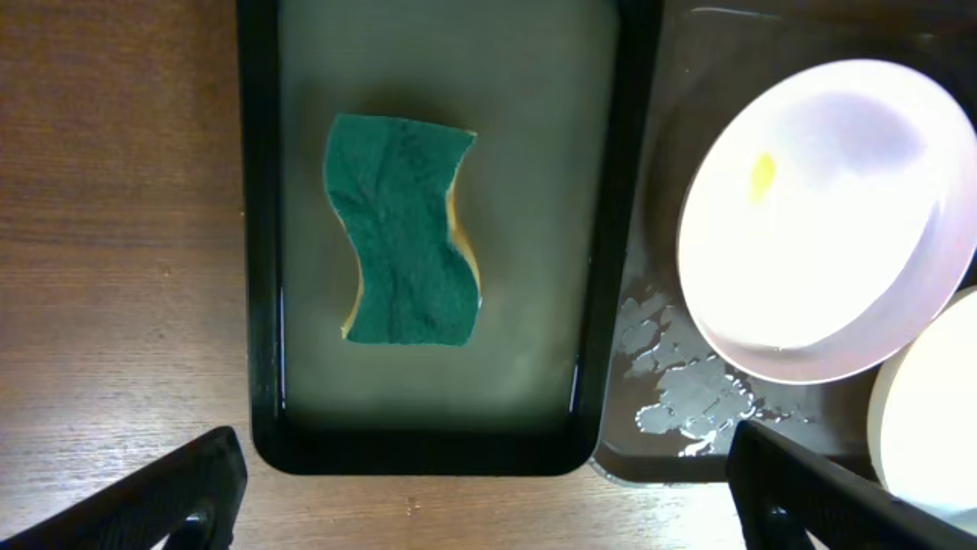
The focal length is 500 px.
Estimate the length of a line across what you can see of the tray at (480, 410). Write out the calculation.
Real size ≈ 19.2 cm
Edges: (248, 237), (625, 237)
Apparent size = 625 − 248 = 377 px
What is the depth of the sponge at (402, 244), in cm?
25.2
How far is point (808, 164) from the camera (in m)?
0.292
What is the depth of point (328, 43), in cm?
25.1
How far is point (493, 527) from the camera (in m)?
0.331
